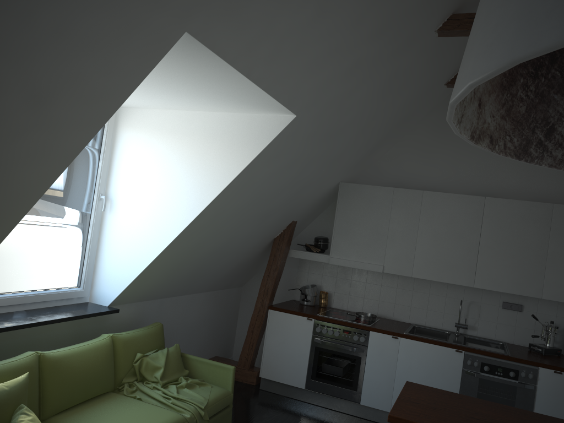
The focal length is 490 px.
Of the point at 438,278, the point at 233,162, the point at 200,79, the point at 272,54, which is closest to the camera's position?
the point at 272,54

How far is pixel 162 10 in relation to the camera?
6.48 ft

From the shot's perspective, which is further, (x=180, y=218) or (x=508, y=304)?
(x=508, y=304)

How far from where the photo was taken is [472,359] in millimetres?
4499

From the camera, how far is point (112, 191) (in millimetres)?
4028

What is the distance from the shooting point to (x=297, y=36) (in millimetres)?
2719

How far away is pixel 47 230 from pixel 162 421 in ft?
75.0

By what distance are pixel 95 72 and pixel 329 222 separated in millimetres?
4169

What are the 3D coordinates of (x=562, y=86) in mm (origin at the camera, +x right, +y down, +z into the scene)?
(434, -194, 755)

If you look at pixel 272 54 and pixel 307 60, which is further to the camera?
pixel 307 60

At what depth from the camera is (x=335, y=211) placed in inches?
231

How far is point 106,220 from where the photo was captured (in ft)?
13.2

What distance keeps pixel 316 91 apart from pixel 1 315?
2.59 metres

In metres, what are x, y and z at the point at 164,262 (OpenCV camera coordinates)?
(-0.96, 0.42, 4.01)

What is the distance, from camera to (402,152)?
563 centimetres

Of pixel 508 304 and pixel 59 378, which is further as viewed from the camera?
pixel 508 304

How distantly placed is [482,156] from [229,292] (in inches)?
129

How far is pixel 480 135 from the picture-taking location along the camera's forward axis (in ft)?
2.25

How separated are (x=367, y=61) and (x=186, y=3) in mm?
1823

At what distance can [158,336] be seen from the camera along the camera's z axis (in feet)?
13.3

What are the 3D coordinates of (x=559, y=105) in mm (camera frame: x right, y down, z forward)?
(431, -165, 760)

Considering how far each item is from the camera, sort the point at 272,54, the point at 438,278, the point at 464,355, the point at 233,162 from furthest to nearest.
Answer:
1. the point at 438,278
2. the point at 464,355
3. the point at 233,162
4. the point at 272,54

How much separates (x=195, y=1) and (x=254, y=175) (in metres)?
1.87
